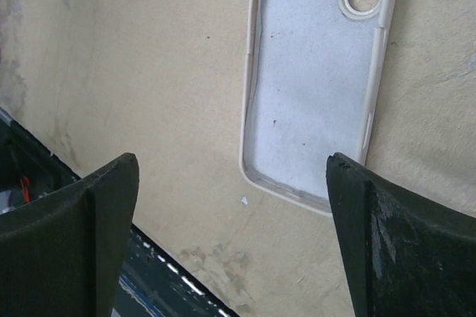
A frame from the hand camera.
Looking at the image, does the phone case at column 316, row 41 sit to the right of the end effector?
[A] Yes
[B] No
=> A
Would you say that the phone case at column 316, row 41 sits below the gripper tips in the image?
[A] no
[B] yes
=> A
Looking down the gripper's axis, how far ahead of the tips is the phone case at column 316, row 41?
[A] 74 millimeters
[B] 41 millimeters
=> A
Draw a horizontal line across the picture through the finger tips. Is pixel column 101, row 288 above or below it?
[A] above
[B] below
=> B
